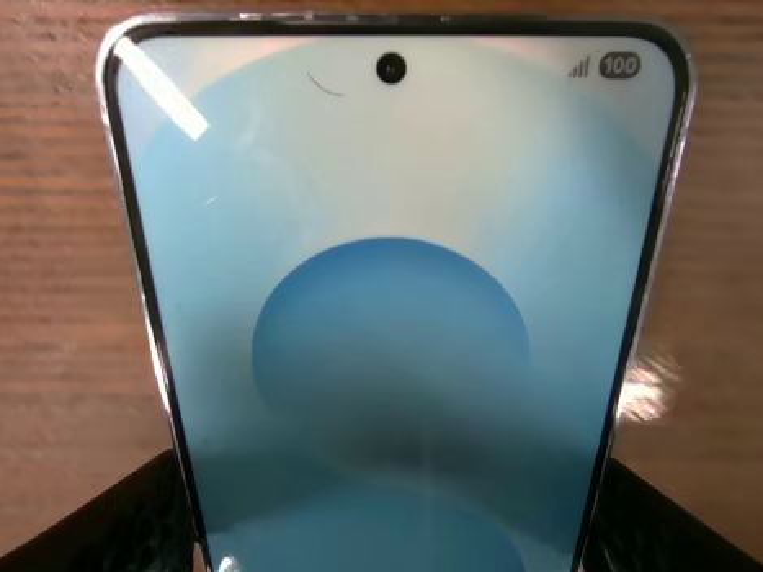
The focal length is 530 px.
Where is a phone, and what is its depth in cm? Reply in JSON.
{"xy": [396, 172], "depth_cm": 7.0}
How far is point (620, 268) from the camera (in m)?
0.074
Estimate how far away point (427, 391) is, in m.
0.083
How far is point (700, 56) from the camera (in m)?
0.073
